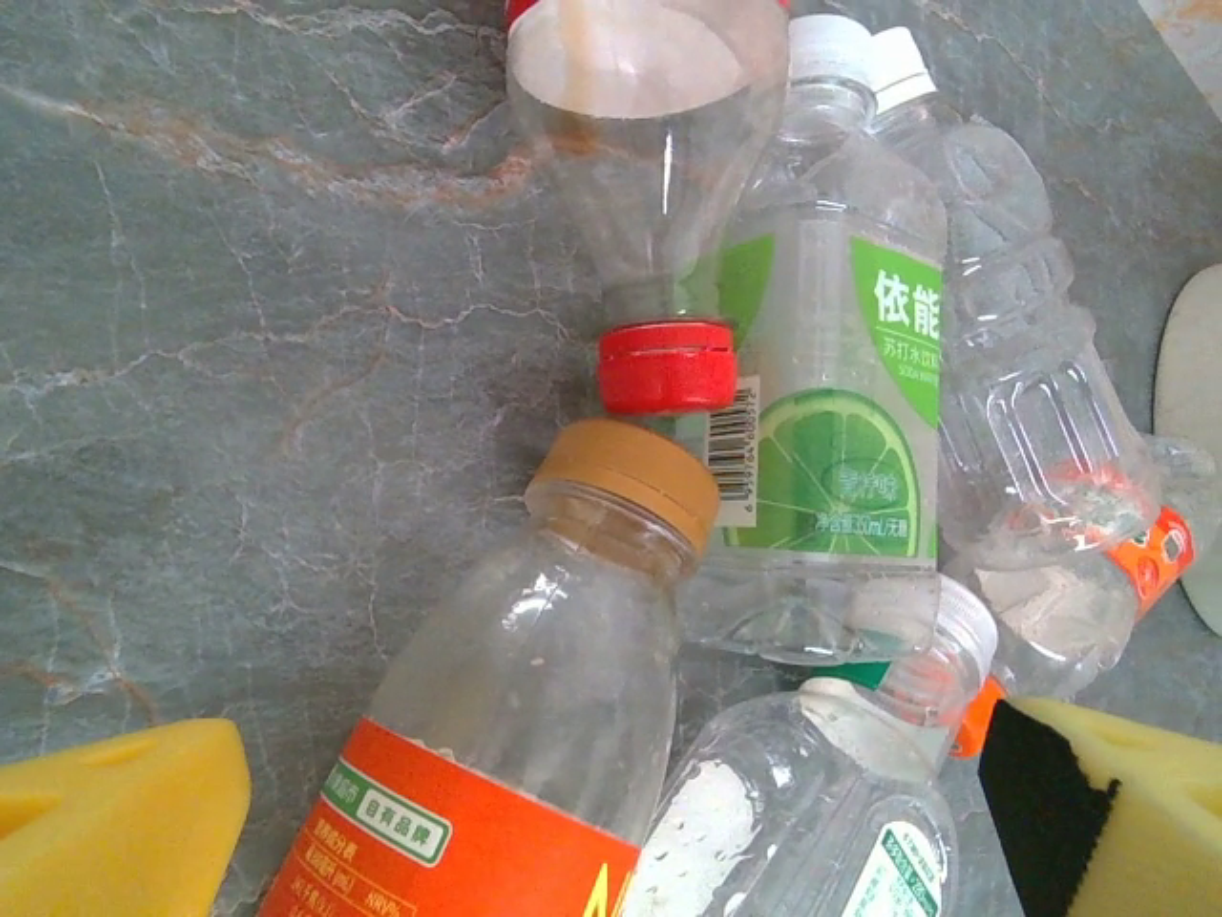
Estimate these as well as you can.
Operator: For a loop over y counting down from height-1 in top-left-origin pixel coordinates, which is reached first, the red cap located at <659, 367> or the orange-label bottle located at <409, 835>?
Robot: The orange-label bottle
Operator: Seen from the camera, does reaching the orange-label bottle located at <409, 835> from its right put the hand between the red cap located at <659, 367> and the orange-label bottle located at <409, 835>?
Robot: Yes
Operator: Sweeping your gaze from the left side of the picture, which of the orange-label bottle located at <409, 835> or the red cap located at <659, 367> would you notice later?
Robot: The red cap
